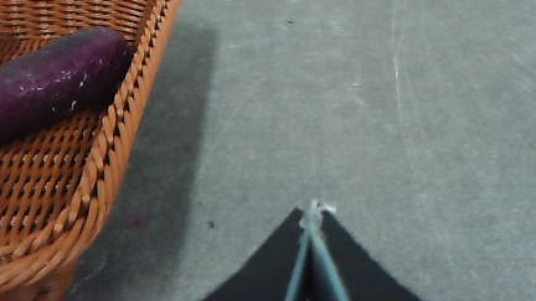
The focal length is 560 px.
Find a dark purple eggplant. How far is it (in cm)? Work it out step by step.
Location: (76, 71)
Edges: (8, 62), (34, 130)
Apparent size = √((34 - 8)² + (130 - 62)²) = 73 px
Real size ≈ 4.0 cm
Depth = focal length · real size / apparent size = 560 · 4.0 / 73 = 30.7 cm
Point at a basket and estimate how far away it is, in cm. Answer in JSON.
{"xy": [26, 203], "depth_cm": 27.3}
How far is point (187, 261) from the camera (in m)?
0.260
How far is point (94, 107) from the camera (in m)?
0.334
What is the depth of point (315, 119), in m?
0.363
